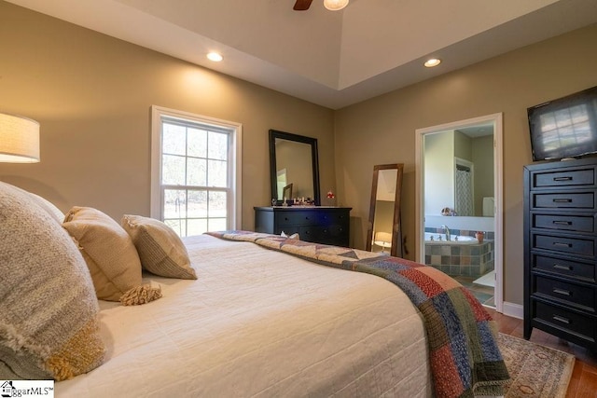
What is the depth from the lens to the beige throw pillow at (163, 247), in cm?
111.2
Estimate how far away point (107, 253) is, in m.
0.903
